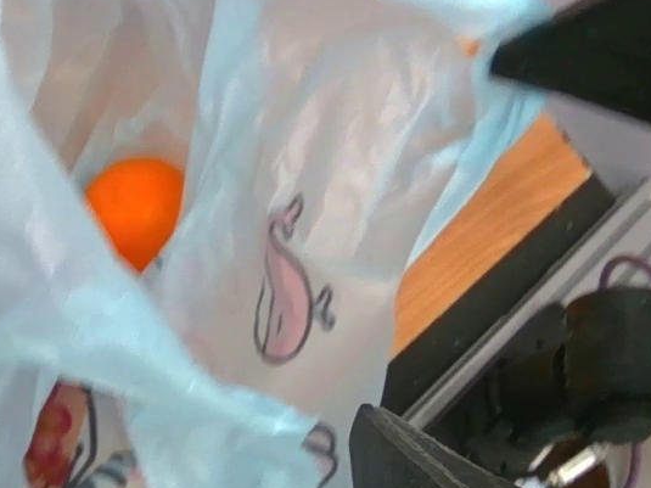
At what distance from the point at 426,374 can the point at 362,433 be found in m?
0.45

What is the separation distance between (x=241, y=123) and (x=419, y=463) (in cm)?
24.4

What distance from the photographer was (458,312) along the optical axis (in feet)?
2.04

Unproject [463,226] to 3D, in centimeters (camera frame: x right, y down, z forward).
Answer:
(10.4, -1.2, 66.1)

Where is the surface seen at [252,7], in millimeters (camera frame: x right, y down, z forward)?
(-31, -96, 333)

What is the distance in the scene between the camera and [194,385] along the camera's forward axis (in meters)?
0.19

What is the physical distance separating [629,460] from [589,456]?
0.04m

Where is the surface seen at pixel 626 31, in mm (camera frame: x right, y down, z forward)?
(103, -74, 315)

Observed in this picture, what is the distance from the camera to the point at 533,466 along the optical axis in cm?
59.4

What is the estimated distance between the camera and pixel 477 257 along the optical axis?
657 millimetres

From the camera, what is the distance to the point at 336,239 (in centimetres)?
31.3

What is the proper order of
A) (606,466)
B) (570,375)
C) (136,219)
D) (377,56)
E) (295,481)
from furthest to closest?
(606,466), (570,375), (136,219), (377,56), (295,481)

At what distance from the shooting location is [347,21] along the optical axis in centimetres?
32.8

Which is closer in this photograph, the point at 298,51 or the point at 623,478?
the point at 298,51

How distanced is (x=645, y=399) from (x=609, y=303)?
0.06m

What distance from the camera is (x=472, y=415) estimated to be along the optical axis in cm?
57.8

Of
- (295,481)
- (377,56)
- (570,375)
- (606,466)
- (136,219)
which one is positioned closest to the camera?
(295,481)

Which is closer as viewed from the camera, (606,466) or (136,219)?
(136,219)

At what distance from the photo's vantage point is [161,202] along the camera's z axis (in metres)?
0.44

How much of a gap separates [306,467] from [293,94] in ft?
0.57

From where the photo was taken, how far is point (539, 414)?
0.56 m

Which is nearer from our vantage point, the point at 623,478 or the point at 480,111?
the point at 480,111

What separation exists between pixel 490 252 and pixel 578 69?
0.35 meters
